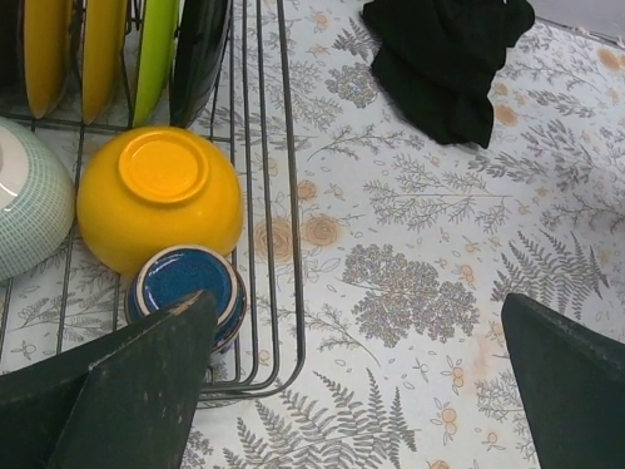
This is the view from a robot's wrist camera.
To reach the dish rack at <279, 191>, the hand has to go left.
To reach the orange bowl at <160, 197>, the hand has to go left.
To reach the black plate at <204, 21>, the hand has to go left.
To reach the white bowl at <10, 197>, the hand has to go left.
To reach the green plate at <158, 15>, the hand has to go left.
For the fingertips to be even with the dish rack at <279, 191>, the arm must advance 9in.
